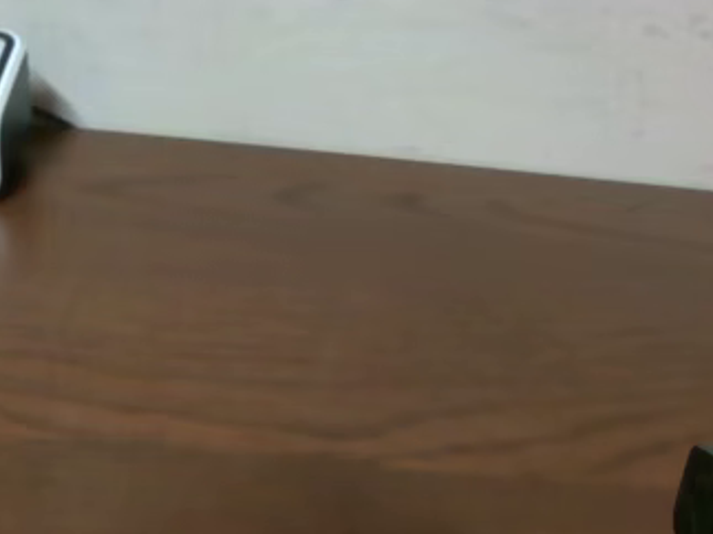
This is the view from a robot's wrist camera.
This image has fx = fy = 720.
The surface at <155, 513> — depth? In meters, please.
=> 0.285 meters
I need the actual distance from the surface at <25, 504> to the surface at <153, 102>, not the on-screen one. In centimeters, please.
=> 38.8 centimeters
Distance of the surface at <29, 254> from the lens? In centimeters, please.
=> 42.4 centimeters
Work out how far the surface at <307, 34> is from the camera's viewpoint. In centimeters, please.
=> 56.7 centimeters
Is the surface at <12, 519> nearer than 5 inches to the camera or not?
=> no
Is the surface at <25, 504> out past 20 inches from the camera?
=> no
